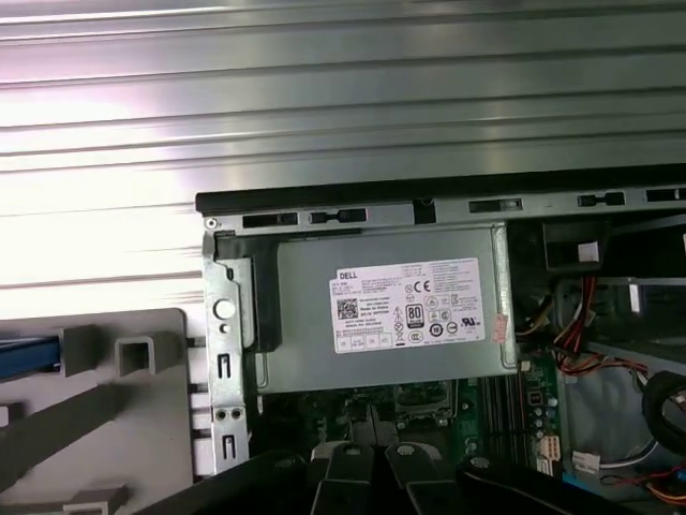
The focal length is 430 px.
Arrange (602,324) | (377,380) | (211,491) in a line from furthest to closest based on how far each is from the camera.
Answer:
(602,324), (377,380), (211,491)

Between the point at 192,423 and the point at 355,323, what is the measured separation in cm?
23.0

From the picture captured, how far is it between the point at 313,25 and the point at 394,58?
0.264 feet

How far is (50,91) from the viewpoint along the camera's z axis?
378 mm

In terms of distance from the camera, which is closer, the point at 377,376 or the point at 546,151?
the point at 377,376

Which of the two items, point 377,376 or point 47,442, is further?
point 47,442

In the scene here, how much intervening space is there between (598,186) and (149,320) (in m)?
0.34

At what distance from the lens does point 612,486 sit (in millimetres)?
361

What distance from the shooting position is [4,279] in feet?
1.21

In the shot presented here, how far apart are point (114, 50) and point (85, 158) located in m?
0.10

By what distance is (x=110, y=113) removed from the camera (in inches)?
14.89

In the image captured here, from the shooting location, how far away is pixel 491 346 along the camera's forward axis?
21.6cm

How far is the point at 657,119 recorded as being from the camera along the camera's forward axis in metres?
0.39

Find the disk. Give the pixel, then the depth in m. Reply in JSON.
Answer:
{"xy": [21, 357], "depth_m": 0.288}

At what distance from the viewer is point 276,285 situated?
21.3 centimetres

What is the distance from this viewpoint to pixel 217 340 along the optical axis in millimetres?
199

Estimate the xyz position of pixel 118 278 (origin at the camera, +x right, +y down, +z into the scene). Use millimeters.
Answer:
(-198, 14, 371)

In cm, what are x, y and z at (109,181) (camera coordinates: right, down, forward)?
(-20.8, -7.2, 37.5)
